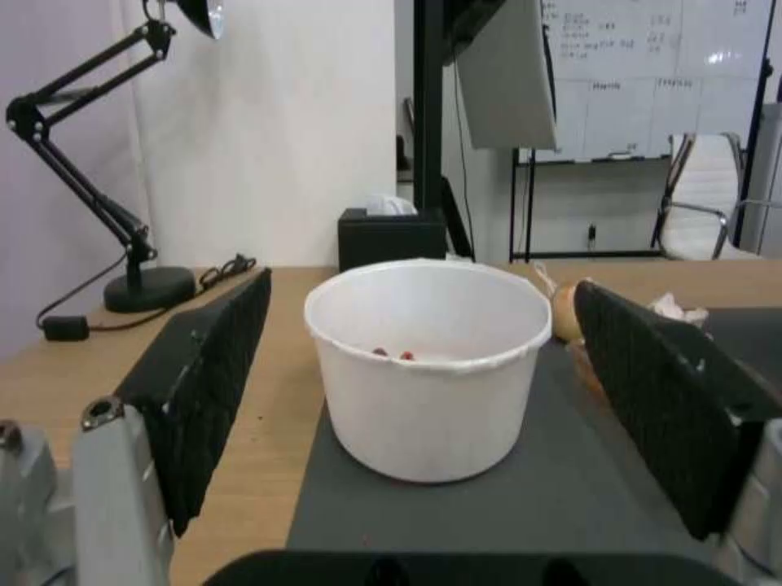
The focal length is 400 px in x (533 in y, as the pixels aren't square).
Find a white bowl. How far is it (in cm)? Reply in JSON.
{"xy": [436, 417], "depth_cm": 28.9}
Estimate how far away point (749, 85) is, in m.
2.69
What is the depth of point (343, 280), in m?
0.44
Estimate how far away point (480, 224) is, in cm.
301.7
